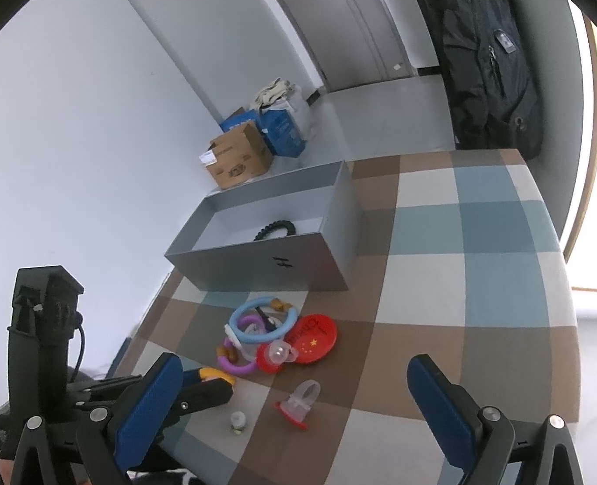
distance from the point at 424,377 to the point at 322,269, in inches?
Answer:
Around 4.8 in.
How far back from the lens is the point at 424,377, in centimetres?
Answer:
Close to 8.2 cm.
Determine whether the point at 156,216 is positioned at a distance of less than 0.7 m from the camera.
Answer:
no
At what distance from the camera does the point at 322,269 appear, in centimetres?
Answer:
The depth is 19.7 cm.
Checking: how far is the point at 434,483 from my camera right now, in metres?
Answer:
The point at 434,483 sits about 0.084 m away.
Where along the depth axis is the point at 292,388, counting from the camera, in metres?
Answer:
Looks like 0.166 m.
